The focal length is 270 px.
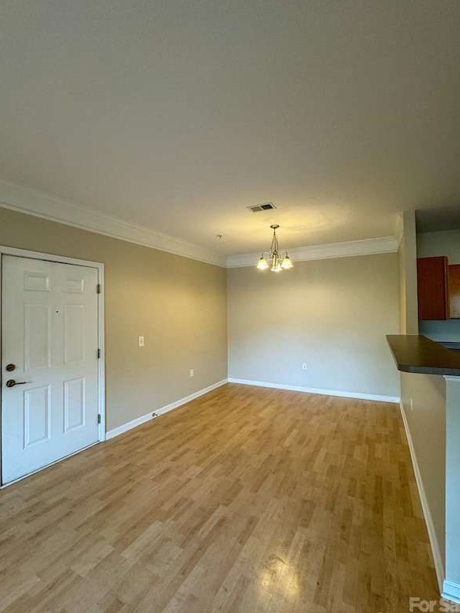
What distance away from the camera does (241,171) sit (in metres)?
2.22

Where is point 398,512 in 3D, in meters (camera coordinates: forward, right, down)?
(2.03, 1.30, 1.58)

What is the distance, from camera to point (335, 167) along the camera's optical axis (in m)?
2.14

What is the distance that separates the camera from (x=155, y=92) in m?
1.42

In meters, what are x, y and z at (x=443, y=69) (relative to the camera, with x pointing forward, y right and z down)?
(1.25, 1.01, -1.12)

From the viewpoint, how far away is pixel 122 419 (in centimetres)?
354

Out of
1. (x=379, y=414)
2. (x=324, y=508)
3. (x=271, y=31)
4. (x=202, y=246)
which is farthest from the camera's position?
(x=202, y=246)

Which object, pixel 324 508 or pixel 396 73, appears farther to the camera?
pixel 324 508

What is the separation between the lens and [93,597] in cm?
148

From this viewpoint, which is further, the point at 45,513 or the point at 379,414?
the point at 379,414

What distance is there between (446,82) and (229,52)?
110 cm

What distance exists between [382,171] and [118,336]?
11.0 ft

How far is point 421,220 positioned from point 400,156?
1884 mm

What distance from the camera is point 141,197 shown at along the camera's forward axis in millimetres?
2761

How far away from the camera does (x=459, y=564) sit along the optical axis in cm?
138

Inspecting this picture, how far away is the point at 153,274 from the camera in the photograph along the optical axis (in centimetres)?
405

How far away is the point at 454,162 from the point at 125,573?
3.65 m

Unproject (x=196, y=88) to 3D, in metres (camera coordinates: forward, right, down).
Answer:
(1.39, -0.17, -1.12)

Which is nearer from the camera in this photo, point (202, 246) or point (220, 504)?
point (220, 504)

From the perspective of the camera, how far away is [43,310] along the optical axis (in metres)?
2.75

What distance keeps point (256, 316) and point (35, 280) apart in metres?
3.86

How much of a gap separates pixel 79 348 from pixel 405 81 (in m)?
3.48

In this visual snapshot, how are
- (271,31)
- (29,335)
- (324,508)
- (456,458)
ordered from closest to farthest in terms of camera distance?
1. (271,31)
2. (456,458)
3. (324,508)
4. (29,335)
